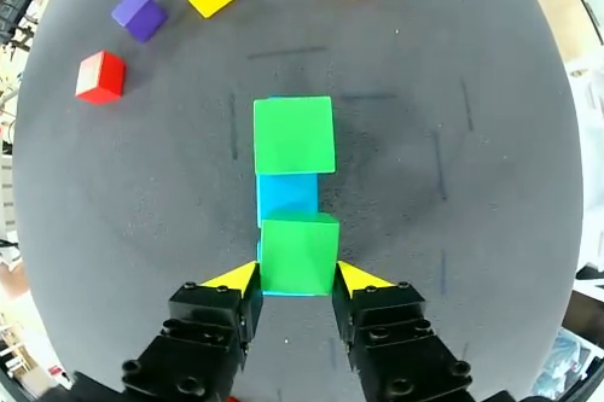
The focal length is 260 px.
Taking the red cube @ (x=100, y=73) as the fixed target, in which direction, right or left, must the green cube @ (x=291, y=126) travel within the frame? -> Left.
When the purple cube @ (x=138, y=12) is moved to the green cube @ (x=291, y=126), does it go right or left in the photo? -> Right.
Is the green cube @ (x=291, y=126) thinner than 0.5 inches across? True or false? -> False.
